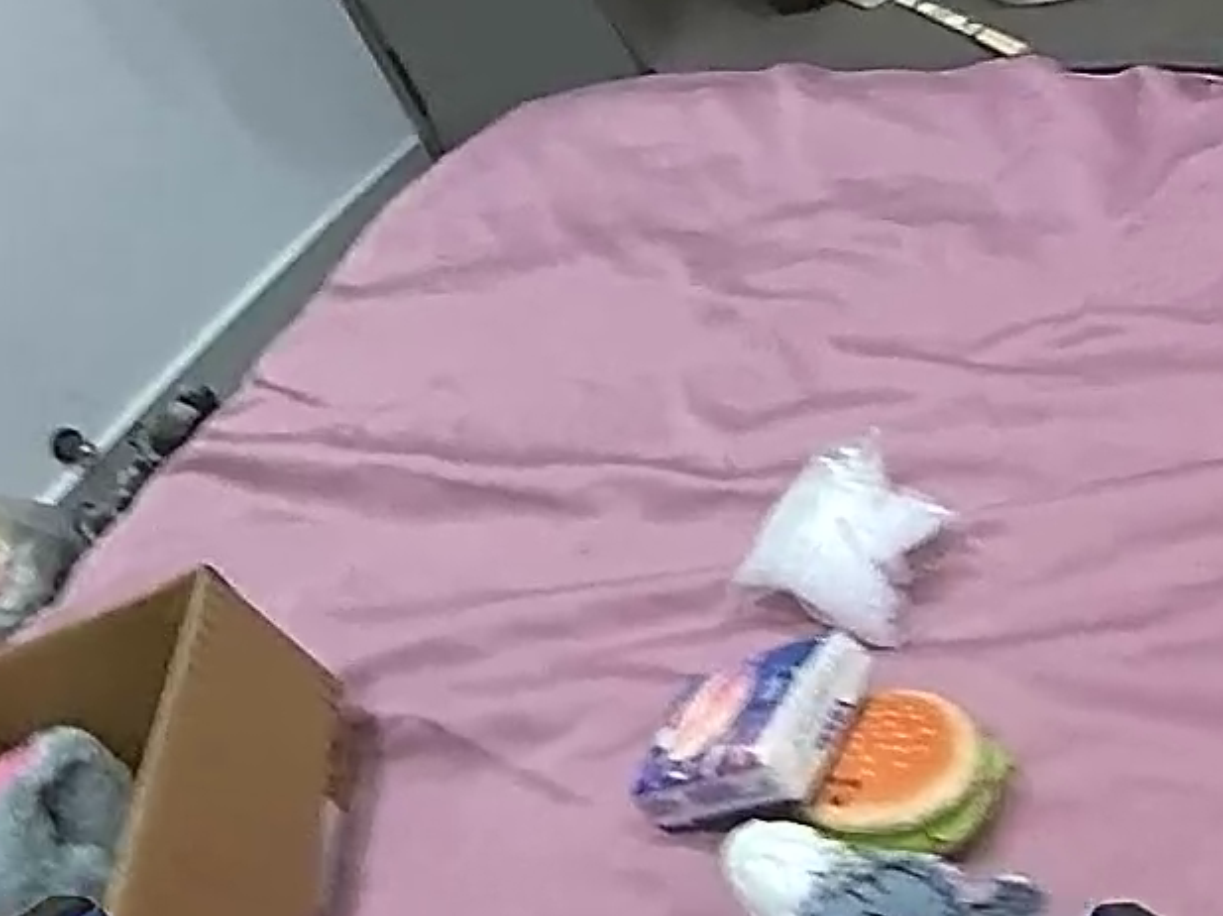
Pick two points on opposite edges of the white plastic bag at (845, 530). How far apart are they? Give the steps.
True span: about 4.7 cm
Edges: (780, 501), (909, 559)
Apparent span = sqrt((909 - 780)^2 + (559 - 501)^2) = 141 px
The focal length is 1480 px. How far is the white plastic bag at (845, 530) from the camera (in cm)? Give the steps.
Distance from the camera = focal length * true span / apparent span = 1480 * 4.7 / 141 = 49.3 cm
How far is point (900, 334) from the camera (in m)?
0.564
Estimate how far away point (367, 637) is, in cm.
56.9
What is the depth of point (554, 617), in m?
0.535
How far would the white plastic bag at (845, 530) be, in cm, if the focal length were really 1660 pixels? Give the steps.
Distance from the camera = focal length * true span / apparent span = 1660 * 4.7 / 141 = 55.3 cm
